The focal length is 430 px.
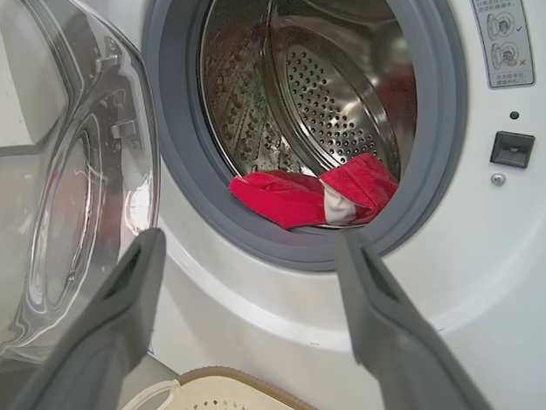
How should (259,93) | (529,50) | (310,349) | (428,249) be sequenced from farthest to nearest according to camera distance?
(259,93), (310,349), (428,249), (529,50)

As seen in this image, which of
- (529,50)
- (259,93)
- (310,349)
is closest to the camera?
(529,50)

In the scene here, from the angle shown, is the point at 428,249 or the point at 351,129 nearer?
the point at 428,249

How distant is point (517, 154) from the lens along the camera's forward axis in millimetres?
286

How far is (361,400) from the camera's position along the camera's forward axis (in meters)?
0.438

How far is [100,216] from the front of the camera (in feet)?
0.994

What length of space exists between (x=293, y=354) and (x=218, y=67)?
359 millimetres

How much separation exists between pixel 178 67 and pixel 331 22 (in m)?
0.275

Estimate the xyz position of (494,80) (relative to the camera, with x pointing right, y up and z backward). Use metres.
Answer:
(0.139, 0.079, -0.275)

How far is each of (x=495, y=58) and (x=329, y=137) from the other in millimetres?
450

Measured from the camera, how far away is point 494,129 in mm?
288

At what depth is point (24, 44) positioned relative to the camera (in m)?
0.230

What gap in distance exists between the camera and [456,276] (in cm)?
34.5

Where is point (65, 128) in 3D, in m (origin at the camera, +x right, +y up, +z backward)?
(-0.133, 0.048, -0.258)

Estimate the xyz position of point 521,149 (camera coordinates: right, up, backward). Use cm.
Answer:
(15.8, 3.6, -28.3)

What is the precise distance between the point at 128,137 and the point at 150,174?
4.2 cm

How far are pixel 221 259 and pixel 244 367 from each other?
140mm

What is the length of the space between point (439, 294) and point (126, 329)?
13.04 inches

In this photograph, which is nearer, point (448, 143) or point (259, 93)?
point (448, 143)

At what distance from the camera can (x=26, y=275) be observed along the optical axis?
234mm

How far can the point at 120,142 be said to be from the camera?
1.032 feet

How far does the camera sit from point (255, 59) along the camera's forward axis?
2.122ft

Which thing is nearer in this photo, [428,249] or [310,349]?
[428,249]
